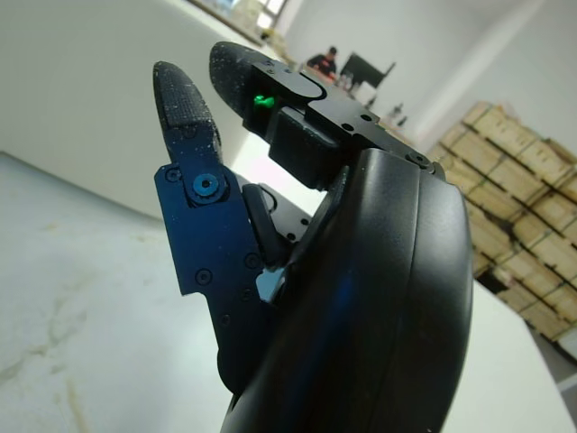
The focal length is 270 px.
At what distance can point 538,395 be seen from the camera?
35.3 cm

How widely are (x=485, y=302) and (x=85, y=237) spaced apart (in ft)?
1.981

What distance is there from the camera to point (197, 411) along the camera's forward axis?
0.505 ft

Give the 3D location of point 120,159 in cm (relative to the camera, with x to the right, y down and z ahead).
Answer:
(-12.5, -4.2, 21.2)

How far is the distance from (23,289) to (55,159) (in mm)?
110

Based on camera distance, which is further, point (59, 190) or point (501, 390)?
point (501, 390)

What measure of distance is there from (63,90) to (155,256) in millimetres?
132

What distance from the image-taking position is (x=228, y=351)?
0.220 feet

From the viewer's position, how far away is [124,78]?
0.182 m

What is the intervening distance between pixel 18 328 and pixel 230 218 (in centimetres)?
14.7

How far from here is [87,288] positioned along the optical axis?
169mm

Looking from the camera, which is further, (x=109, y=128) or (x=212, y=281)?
(x=109, y=128)

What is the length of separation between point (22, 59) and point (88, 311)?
16.8 cm

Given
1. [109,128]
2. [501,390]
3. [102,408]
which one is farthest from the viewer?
[501,390]

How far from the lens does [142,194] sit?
8.93 inches

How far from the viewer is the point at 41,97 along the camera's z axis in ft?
0.610

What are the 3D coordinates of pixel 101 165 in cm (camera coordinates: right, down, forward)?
(-14.2, -3.8, 21.4)

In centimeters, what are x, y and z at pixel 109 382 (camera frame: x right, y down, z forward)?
(-9.0, 8.9, 14.1)

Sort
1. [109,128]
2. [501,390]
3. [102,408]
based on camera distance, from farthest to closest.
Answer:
[501,390], [109,128], [102,408]

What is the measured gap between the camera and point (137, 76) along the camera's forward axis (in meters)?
0.182

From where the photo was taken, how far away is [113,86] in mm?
185

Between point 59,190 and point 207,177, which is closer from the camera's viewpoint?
point 207,177

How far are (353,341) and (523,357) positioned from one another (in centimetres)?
54.0
